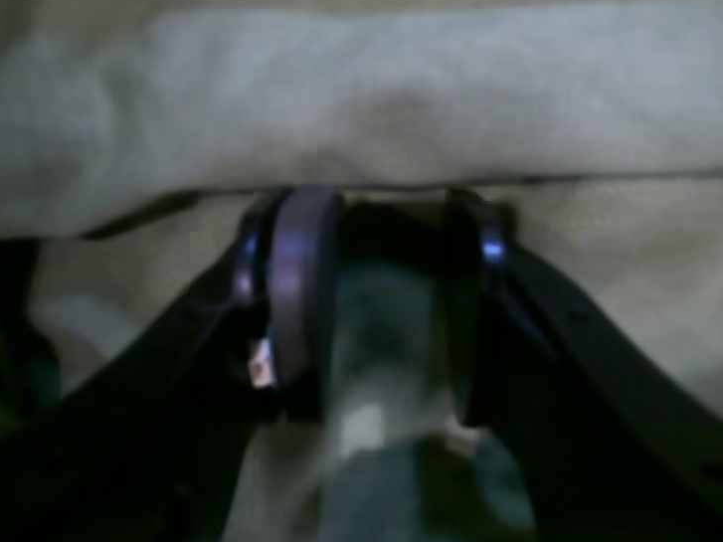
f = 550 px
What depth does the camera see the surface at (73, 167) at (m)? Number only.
0.122
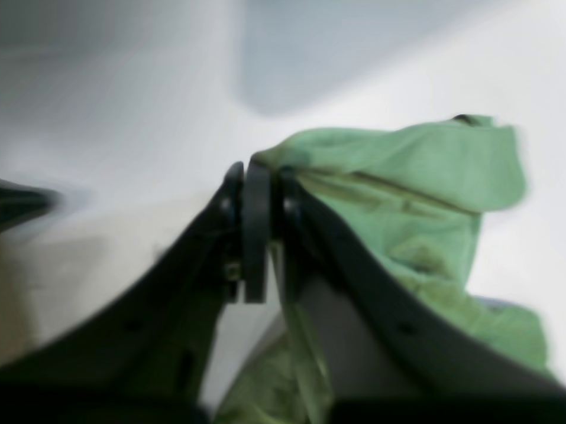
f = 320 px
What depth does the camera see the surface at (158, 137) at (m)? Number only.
0.324
